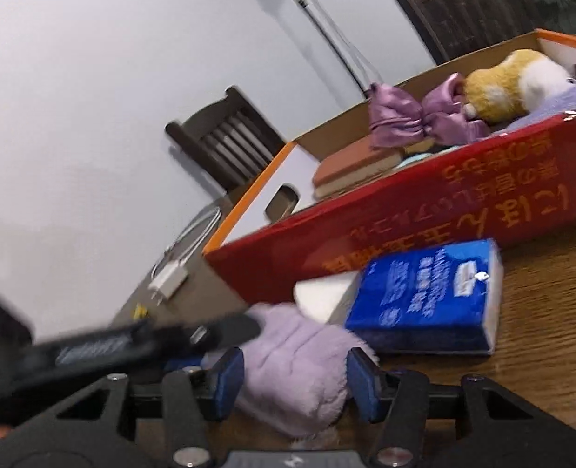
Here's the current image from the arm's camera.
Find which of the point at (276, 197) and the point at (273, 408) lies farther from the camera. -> the point at (276, 197)
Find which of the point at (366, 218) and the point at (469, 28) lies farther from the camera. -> the point at (469, 28)
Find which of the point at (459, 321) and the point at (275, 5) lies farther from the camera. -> the point at (275, 5)
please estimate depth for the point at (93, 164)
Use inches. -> 26.9 in
